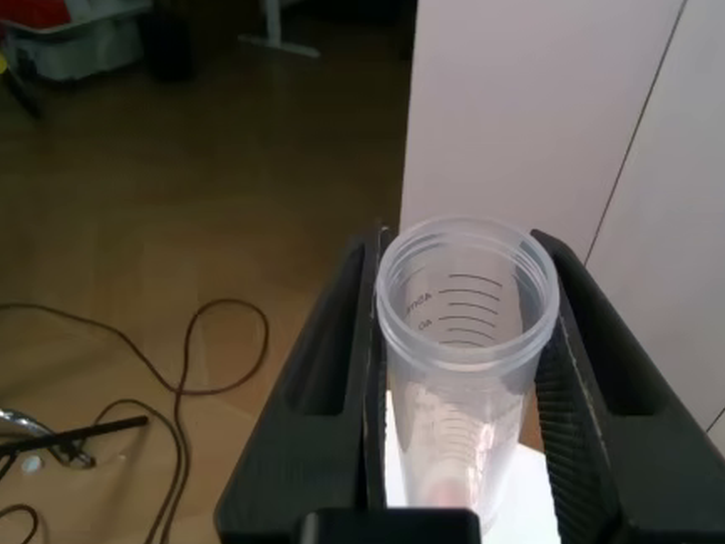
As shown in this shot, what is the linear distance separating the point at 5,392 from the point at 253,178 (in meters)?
1.039

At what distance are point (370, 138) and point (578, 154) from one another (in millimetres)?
1397

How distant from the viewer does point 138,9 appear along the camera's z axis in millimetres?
2618

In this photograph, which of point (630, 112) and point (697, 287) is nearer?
point (630, 112)

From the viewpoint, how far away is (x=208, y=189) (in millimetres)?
1979

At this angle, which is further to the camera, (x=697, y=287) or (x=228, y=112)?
(x=228, y=112)

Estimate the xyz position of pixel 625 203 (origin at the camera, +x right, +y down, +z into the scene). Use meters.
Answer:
(0.497, -0.129, 0.984)

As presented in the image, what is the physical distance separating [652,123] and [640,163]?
7.7cm

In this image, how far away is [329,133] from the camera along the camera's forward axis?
7.496 feet

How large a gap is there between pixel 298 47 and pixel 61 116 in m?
1.230

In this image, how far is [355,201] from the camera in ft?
6.334

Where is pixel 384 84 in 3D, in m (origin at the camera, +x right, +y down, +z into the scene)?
(0.111, -0.918, 2.636)

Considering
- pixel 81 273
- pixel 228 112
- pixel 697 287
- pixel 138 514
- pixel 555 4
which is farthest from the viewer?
pixel 228 112

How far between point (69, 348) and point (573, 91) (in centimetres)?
133.9

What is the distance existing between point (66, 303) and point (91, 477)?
1.868 ft

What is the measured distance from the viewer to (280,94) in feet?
8.347

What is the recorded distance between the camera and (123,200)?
6.333 ft

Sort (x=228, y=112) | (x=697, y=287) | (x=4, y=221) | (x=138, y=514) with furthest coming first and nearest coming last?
(x=228, y=112), (x=4, y=221), (x=138, y=514), (x=697, y=287)

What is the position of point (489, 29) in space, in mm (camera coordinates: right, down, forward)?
(201, -382, 833)

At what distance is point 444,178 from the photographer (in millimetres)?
1016

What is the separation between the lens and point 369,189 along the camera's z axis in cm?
198.4

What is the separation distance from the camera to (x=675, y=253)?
100.0cm

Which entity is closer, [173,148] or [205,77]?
[173,148]
